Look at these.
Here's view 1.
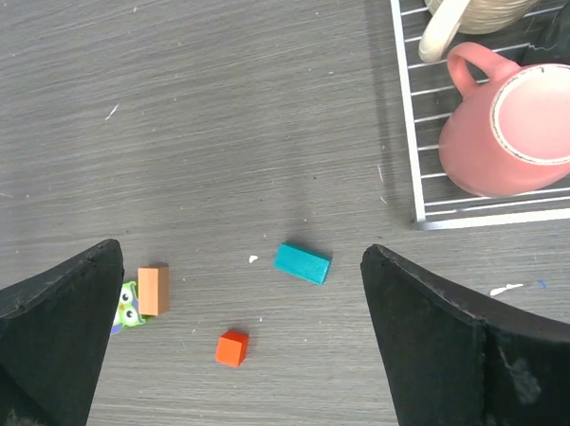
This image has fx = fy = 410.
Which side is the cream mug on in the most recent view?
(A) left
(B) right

B

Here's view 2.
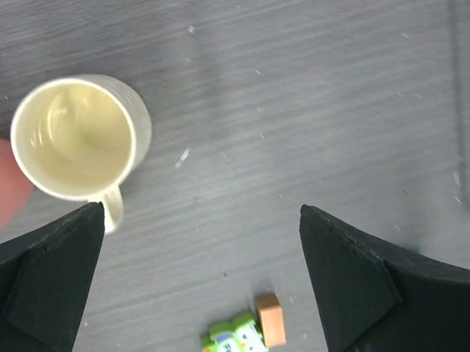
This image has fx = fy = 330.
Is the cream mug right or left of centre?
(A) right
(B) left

B

